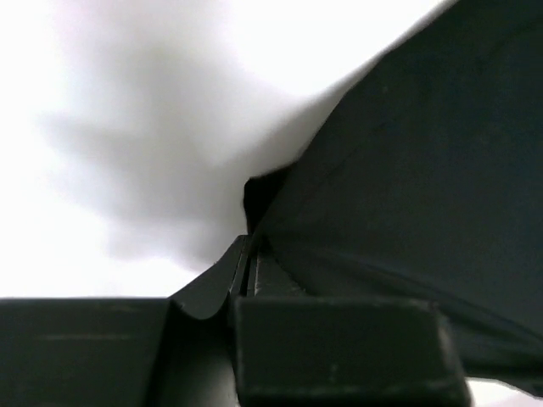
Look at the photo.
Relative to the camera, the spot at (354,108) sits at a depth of 135 millimetres.
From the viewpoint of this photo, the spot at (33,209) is 153 millimetres away.
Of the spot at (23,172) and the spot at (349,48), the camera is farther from the spot at (23,172).
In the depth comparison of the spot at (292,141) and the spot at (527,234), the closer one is the spot at (292,141).
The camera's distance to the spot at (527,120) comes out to 142 millimetres.
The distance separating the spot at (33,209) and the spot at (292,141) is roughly 123 millimetres.
